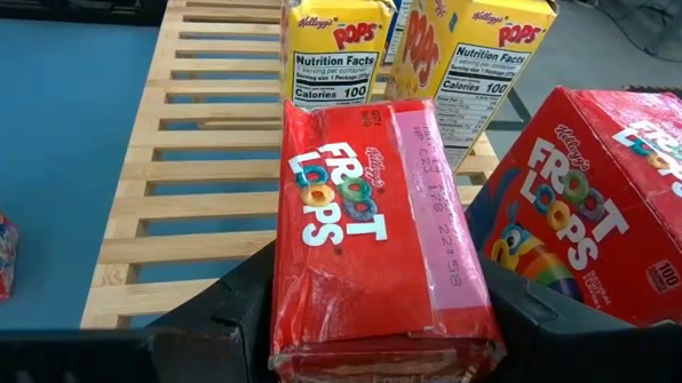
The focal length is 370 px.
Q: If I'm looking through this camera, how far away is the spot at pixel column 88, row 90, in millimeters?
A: 491 millimeters
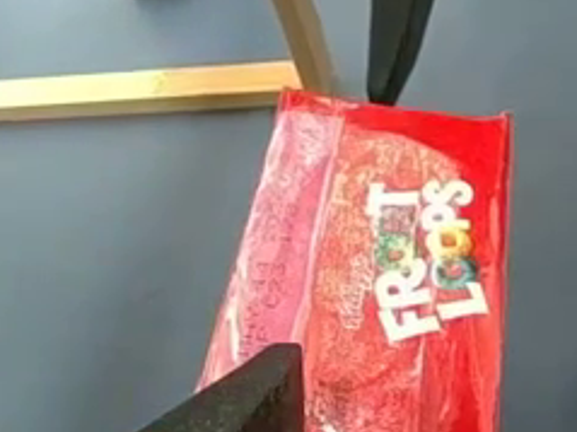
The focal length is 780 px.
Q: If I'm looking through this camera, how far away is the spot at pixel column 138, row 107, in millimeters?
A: 344 millimeters
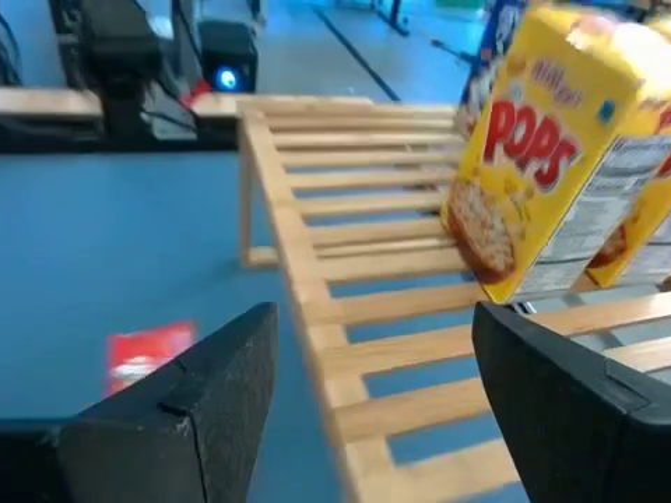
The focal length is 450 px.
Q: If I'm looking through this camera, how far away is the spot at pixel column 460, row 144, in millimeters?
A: 362 millimeters
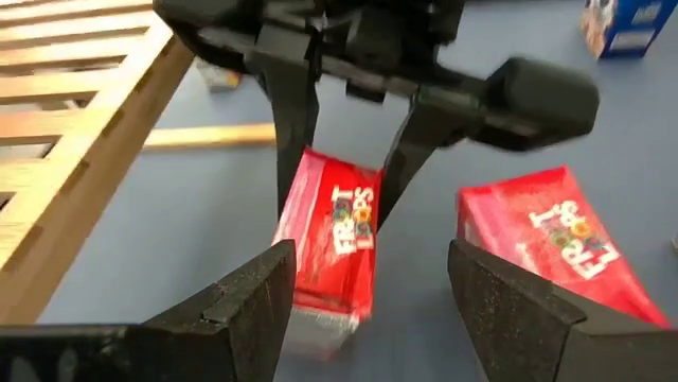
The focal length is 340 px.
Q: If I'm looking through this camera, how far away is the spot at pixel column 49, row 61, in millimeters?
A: 165 millimeters
